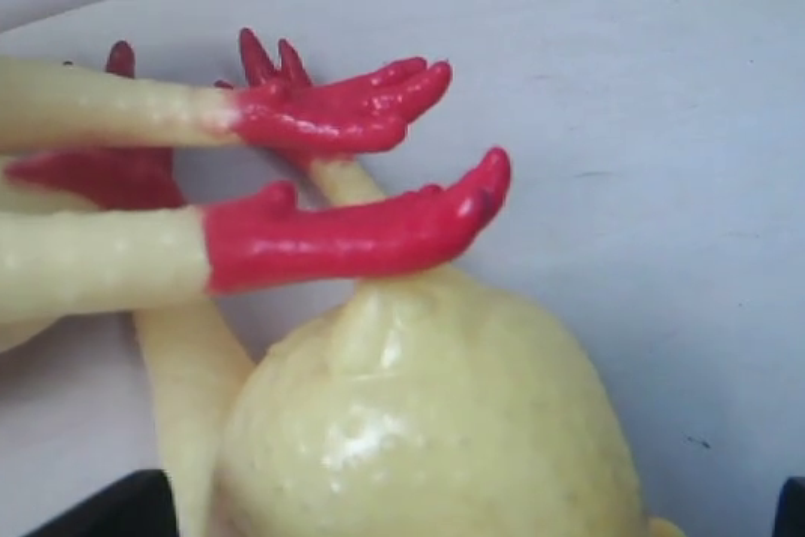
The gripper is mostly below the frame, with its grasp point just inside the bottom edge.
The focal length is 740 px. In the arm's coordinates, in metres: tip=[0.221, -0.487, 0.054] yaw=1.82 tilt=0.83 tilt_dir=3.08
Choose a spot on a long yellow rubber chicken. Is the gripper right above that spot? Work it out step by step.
Long yellow rubber chicken: at (408, 492)
Where the gripper would land: (482, 524)
Error right in the picture: about -0.013 m
Error up in the picture: about 0.004 m
Picture right, in the arm's axes = (cos(yaw), sin(yaw)) = (cos(1.82), sin(1.82)) = (-0.247, 0.969)
Picture up, in the arm's axes = (-sin(yaw), cos(yaw)) = (-0.969, -0.247)
Move = error right * picture right + error up * picture up = -0.013 * (-0.247, 0.969) + 0.004 * (-0.969, -0.247) = (-0.001, -0.014) m
New position = tip + move = (0.221, -0.487) + (-0.001, -0.014) = (0.220, -0.501) m
Length of the move = sqrt((-0.001)^2 + (-0.014)^2) = 0.014 m
Lined up (within 0.02 m)? 0.014 < 0.02, so yes
